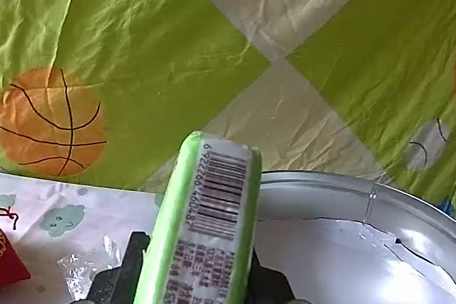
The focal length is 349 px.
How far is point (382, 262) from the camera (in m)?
0.298
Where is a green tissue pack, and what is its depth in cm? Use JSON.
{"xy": [200, 250], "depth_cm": 8.6}
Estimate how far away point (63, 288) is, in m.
0.260
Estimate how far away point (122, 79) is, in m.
0.354
